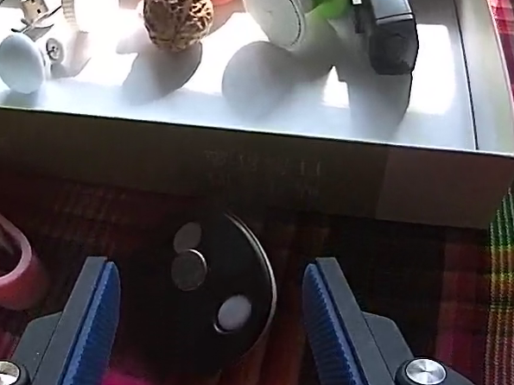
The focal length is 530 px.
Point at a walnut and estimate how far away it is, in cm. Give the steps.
Position in the image: (178, 13)
Endpoints: (142, 15), (213, 15)
Span in the image = 213 − 142 = 71 px
Actual span ≈ 2.9 cm
Depth = focal length × actual span ÷ span in the image = 530 × 2.9 ÷ 71 = 21.6 cm
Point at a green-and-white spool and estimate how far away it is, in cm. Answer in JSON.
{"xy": [288, 4], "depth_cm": 19.4}
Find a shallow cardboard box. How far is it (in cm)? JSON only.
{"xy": [211, 164], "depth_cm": 15.3}
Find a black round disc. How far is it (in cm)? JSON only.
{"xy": [211, 306], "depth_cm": 12.7}
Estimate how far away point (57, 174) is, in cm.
18.2
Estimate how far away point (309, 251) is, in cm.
15.4
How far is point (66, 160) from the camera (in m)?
0.17
